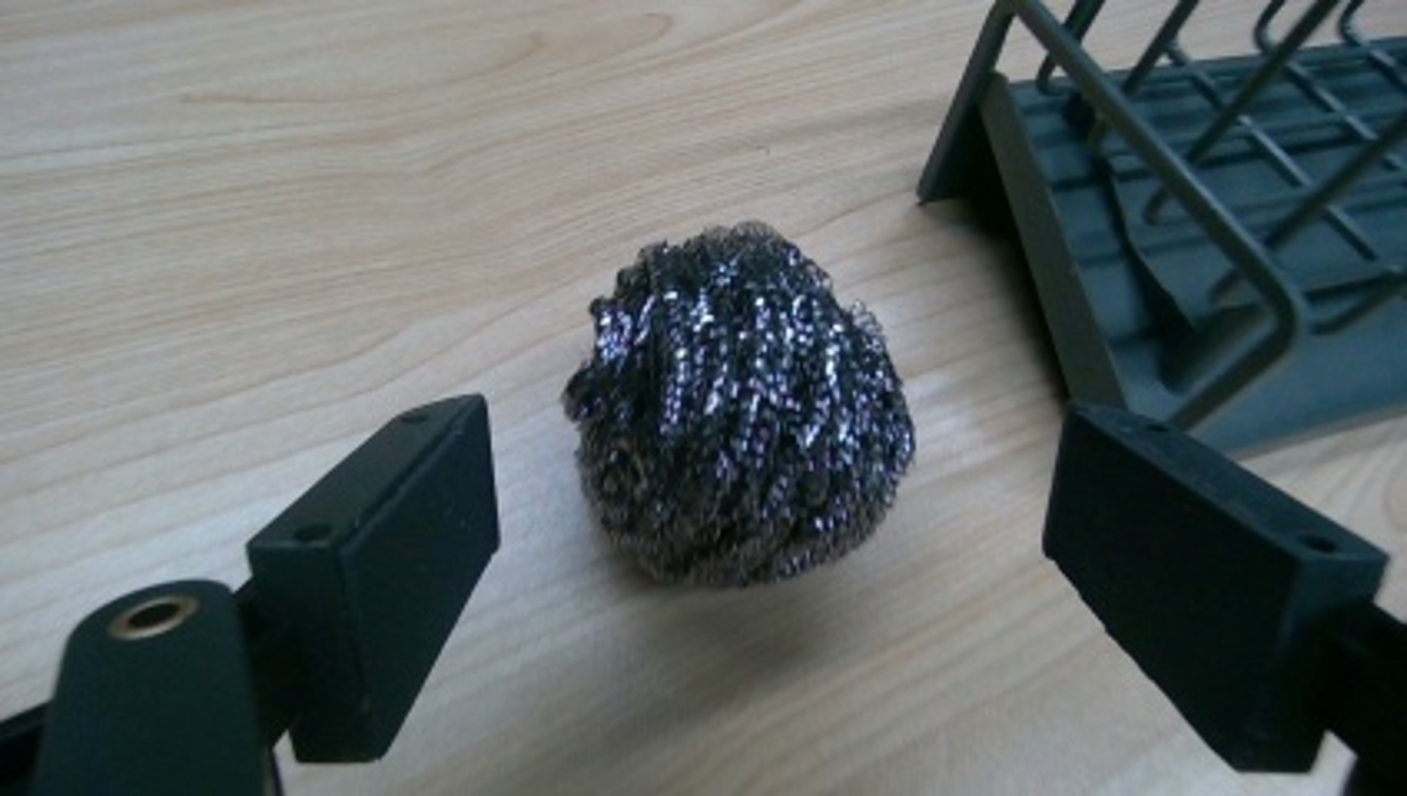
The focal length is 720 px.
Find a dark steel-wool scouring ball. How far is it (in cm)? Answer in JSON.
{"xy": [735, 393], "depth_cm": 10.1}
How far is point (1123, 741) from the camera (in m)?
0.13
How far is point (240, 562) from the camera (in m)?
0.13
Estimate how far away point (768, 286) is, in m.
0.11
